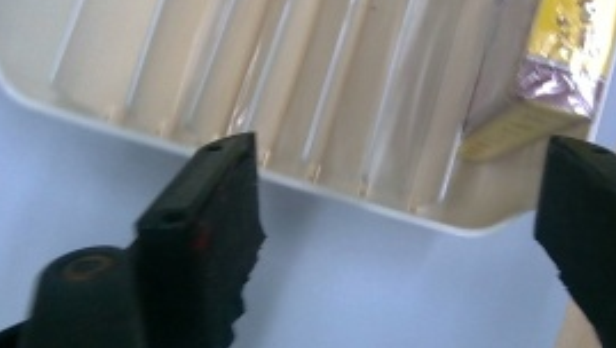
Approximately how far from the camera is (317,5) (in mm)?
249

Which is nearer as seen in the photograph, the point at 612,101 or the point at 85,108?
the point at 85,108

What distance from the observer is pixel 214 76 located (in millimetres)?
239

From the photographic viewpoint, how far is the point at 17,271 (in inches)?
10.18

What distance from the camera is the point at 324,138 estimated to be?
24.8 centimetres

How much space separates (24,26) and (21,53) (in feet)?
0.04

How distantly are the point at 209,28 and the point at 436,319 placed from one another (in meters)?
0.18

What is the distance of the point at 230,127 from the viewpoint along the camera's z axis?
0.811 feet

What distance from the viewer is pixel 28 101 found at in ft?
0.68

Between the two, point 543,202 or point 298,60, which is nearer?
point 543,202

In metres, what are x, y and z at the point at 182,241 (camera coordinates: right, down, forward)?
(-0.018, 0.010, 0.073)

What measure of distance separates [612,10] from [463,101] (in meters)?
0.12

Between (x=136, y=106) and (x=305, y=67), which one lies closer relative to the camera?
(x=136, y=106)

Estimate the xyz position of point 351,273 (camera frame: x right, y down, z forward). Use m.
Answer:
(0.022, 0.050, 0.251)

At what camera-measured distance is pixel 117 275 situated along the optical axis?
0.07 meters

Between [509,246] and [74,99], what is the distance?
0.21 meters

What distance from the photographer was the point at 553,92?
0.416 ft

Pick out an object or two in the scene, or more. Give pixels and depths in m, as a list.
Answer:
- box (562,30): 0.125 m
